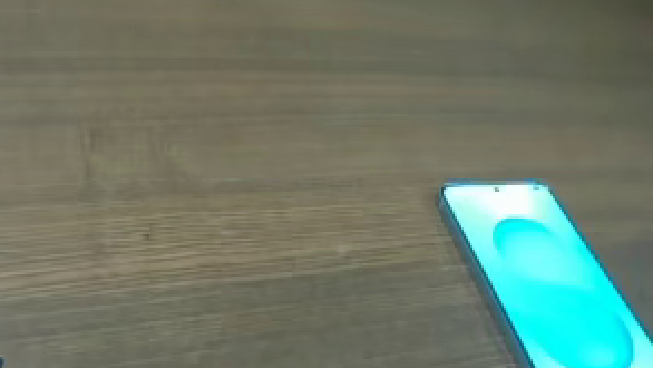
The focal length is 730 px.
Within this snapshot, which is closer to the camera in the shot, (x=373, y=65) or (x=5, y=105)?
(x=5, y=105)

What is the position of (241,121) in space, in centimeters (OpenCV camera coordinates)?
(-4.4, -3.4, 38.8)

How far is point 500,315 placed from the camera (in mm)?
328

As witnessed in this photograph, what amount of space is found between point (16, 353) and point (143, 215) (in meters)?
0.082

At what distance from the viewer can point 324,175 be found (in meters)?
0.371

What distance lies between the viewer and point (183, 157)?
35.6 cm

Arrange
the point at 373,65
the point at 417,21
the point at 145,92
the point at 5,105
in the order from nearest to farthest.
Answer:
the point at 5,105
the point at 145,92
the point at 373,65
the point at 417,21

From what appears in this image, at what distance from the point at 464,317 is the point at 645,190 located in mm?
182

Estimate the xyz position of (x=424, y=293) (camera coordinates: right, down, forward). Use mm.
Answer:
(45, 49, 328)

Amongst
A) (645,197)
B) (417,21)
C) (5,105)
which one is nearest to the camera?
(5,105)

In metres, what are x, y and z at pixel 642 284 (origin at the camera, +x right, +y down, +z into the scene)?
(0.165, 0.052, 0.369)

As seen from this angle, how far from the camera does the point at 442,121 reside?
435 millimetres

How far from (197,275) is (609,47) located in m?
0.425

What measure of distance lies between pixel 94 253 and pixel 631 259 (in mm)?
270

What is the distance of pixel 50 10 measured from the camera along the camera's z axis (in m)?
0.423

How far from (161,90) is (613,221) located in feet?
0.858

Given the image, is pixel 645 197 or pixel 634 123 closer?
pixel 645 197

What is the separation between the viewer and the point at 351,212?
0.356m

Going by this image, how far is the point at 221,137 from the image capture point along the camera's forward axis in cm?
37.5

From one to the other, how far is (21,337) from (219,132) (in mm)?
148

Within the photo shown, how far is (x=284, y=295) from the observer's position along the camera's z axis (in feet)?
1.010

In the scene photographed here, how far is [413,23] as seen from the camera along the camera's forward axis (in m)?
0.522

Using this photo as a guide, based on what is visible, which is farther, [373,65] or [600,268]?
[373,65]
